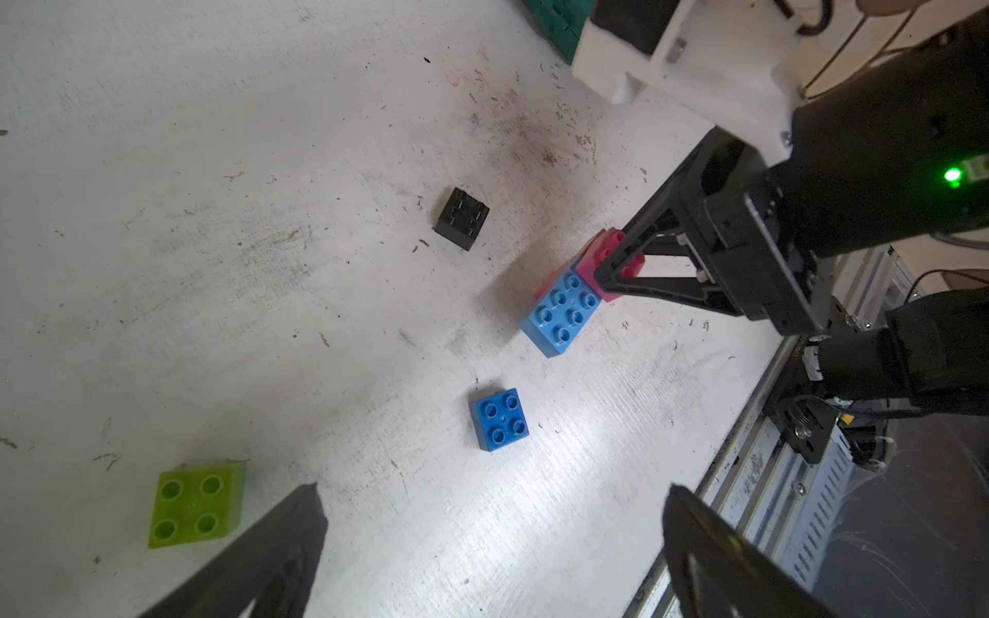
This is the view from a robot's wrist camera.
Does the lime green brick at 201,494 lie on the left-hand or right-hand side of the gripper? Left.
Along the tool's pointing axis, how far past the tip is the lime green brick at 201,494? Approx. 5.1 centimeters.
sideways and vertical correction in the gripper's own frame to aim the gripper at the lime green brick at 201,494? Left: 14.5 centimeters, then down: 6.6 centimeters.
